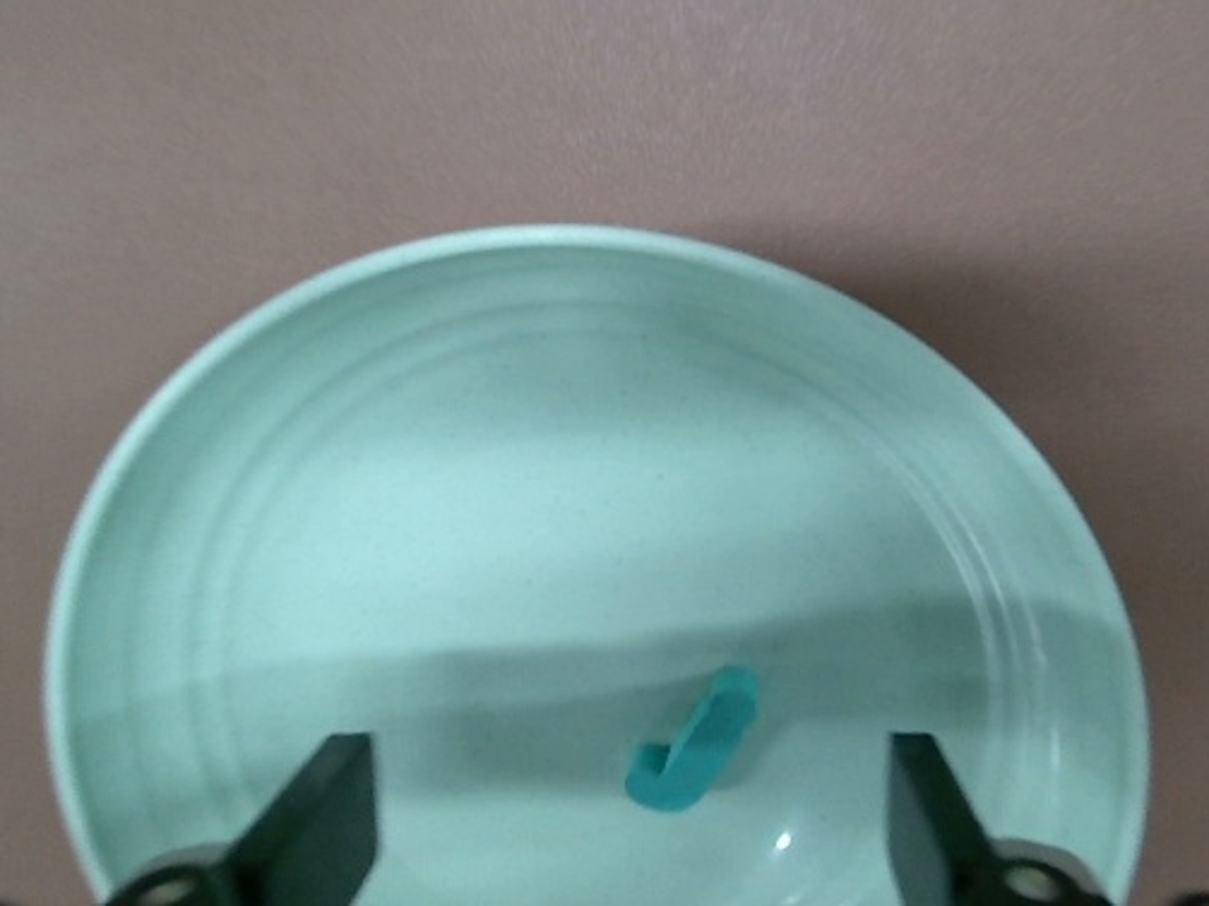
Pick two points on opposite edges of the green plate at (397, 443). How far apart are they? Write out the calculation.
True size ≈ 18.2 cm
Edges: (54, 599), (1121, 599)
Size in the image = 1121 - 54 = 1067 px
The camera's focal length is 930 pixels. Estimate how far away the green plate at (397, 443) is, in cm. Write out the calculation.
Depth = focal length · true size / size in the image = 930 · 18.2 / 1067 = 15.9 cm
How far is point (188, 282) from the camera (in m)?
0.177
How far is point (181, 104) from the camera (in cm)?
16.9
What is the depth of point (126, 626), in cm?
17.2
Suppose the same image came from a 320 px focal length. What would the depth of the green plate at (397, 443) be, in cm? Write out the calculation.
Depth = focal length · true size / size in the image = 320 · 18.2 / 1067 = 5.5 cm
